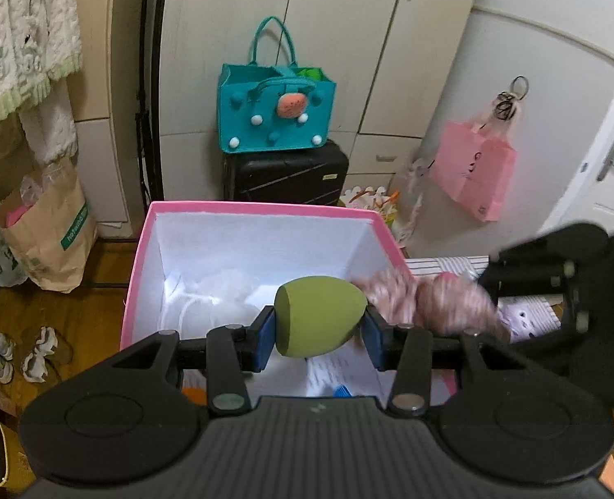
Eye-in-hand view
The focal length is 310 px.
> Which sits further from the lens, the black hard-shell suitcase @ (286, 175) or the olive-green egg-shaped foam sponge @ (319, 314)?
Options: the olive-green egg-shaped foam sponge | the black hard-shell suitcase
the black hard-shell suitcase
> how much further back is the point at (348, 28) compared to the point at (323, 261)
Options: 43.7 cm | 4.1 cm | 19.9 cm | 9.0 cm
43.7 cm
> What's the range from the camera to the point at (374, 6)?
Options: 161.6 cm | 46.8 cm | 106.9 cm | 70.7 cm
70.7 cm
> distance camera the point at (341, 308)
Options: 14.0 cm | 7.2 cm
14.0 cm
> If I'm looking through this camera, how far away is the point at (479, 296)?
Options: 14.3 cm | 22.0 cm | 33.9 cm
14.3 cm
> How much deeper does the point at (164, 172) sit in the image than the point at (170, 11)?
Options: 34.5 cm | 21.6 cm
34.5 cm
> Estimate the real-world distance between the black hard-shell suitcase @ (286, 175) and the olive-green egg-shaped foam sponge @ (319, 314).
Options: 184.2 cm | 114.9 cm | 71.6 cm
71.6 cm
